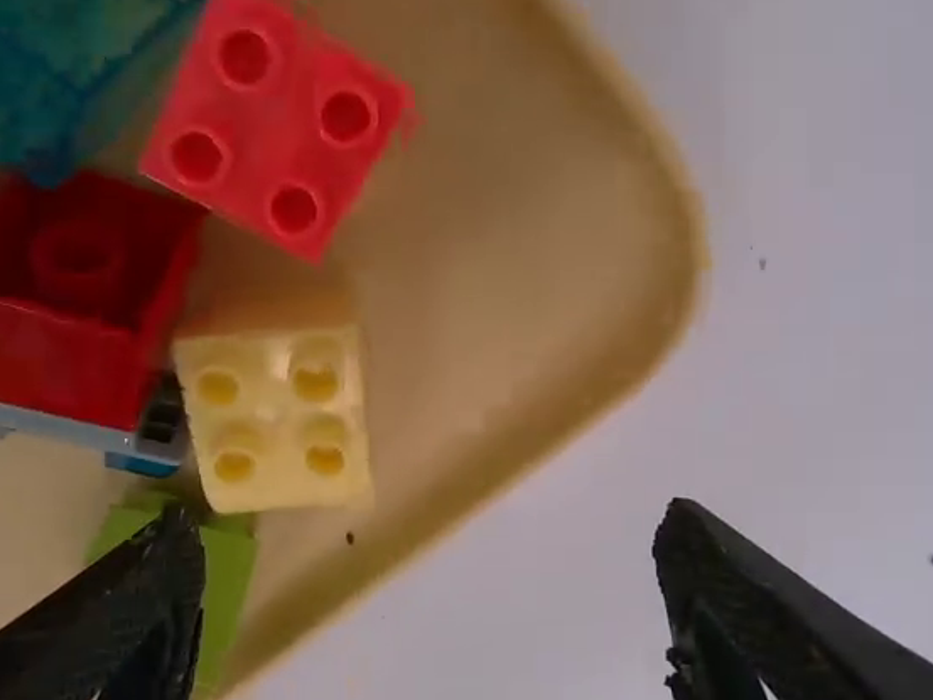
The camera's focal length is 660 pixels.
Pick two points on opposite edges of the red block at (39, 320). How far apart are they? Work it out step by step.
Actual size ~ 4.2 cm
Opposite edges: (15, 404), (84, 172)
Size in the image = sqrt((84 - 15)**2 + (404 - 172)**2) = 242 px
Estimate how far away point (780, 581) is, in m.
0.069
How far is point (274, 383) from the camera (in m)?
0.120
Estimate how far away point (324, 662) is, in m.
0.177
